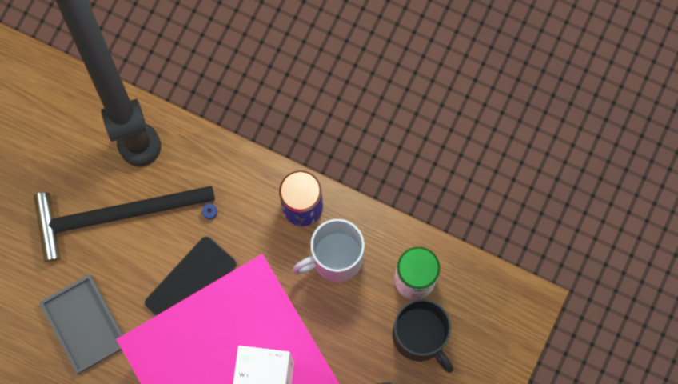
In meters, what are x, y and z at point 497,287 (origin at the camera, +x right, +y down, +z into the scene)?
(0.255, 0.154, 2.121)

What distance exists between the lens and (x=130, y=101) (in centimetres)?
200.5

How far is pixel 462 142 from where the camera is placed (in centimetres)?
304.3

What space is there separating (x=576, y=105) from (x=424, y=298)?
1.09 metres

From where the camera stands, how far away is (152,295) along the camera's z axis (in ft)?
6.93

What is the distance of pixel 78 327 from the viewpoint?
2108 millimetres

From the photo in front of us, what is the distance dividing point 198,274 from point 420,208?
985 millimetres

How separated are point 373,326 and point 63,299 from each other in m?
0.50

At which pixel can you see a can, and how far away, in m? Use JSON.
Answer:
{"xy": [301, 198], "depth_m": 2.030}

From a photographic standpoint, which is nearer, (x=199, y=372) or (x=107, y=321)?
(x=199, y=372)

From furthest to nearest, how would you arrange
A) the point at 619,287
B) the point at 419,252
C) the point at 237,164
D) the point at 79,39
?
the point at 619,287, the point at 237,164, the point at 419,252, the point at 79,39

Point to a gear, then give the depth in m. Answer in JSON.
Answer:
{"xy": [209, 214], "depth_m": 2.133}

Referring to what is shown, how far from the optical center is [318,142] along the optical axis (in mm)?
3045

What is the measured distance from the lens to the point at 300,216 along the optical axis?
2060 millimetres

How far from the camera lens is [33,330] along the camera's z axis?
6.924ft

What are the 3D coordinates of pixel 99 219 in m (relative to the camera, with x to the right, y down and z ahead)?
(-0.386, 0.044, 2.125)

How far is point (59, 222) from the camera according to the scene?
6.963 ft

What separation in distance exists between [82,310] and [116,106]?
14.47 inches
